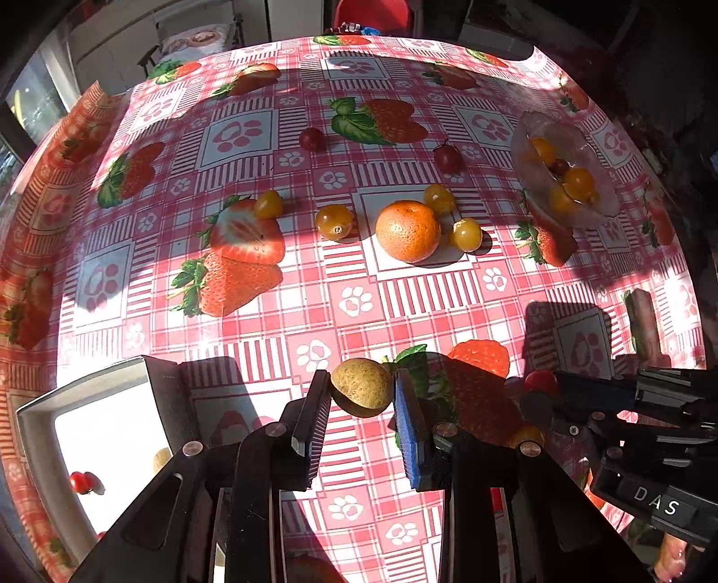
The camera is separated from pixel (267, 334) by 15.6 centimetres.
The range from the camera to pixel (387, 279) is 17.1 centimetres.
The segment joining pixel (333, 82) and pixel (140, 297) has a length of 28.0 centimetres.
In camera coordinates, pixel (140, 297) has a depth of 15.2 centimetres.
